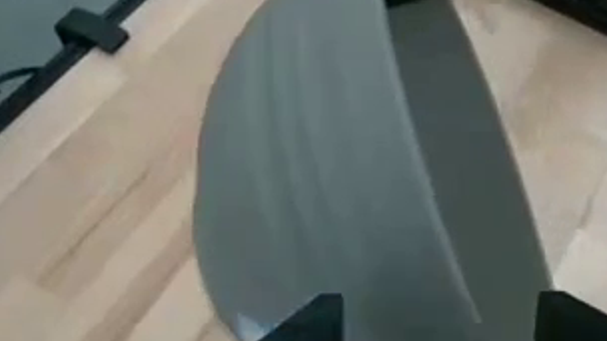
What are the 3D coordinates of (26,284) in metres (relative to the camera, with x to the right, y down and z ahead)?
(-0.188, 0.079, 0.463)

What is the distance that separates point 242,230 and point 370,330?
0.122ft

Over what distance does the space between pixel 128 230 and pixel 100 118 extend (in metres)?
0.104

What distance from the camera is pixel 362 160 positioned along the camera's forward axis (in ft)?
0.388

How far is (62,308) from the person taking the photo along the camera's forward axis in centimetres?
45.3

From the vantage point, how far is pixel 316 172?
12.5cm

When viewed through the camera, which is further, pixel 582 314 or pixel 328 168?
pixel 328 168

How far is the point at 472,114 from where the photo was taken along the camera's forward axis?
0.759 feet

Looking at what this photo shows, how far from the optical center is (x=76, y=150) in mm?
518

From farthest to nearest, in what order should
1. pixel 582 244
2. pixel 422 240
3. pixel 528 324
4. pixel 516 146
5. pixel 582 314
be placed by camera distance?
pixel 516 146, pixel 582 244, pixel 528 324, pixel 422 240, pixel 582 314

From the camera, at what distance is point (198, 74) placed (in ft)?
1.833

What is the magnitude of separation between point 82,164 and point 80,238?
0.204ft

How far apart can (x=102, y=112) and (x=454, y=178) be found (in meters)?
0.377

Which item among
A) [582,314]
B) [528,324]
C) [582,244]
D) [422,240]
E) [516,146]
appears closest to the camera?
[582,314]

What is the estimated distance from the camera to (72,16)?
574 mm

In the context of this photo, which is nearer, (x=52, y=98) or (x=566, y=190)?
(x=566, y=190)

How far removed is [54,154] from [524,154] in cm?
37.2

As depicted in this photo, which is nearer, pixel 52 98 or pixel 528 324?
pixel 528 324

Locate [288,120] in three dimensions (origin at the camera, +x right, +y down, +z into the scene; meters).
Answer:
(-0.003, -0.010, 0.132)

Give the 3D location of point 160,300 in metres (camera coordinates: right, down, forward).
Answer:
(-0.097, 0.090, 0.456)

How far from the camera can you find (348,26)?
0.128 meters

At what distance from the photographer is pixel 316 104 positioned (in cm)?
12.7

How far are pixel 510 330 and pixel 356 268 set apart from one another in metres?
0.121
